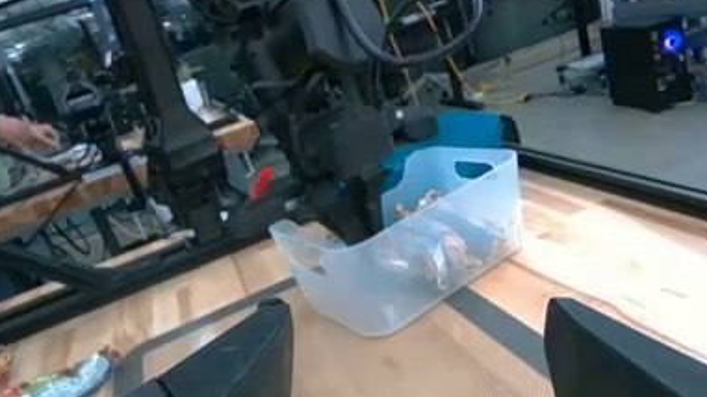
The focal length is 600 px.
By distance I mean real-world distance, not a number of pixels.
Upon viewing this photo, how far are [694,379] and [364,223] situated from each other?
41.0 centimetres

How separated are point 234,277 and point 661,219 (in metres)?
0.436

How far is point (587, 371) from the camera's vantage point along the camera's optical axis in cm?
8.8

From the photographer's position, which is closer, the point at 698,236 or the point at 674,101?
the point at 698,236

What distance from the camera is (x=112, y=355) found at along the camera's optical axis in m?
0.559

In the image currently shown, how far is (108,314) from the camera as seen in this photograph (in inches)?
27.26

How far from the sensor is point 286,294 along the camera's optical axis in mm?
589

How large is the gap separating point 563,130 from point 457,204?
3.273 m

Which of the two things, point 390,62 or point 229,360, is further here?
point 390,62

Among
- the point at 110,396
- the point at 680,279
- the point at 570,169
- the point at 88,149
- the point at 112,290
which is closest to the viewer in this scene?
the point at 680,279

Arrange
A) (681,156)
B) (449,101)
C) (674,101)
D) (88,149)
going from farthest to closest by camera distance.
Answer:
(449,101)
(674,101)
(681,156)
(88,149)

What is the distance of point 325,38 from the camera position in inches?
15.69

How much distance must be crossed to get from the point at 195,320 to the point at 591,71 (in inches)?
160.36

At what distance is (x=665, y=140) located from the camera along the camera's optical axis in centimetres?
289.4

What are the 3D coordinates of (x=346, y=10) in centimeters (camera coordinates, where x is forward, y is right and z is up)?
(40.4, -0.4, 12.3)

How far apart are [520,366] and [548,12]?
594.8cm

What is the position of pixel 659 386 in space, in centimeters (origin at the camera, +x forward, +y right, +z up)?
(7.0, 3.7, -2.3)

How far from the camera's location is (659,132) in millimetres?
3027

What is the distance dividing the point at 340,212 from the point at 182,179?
30.5 cm

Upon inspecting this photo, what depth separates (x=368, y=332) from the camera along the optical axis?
0.464 m

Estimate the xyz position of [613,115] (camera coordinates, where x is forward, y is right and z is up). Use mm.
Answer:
(3483, 1517, 480)

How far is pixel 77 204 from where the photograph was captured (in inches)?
64.98

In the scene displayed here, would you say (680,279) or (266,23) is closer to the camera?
(680,279)
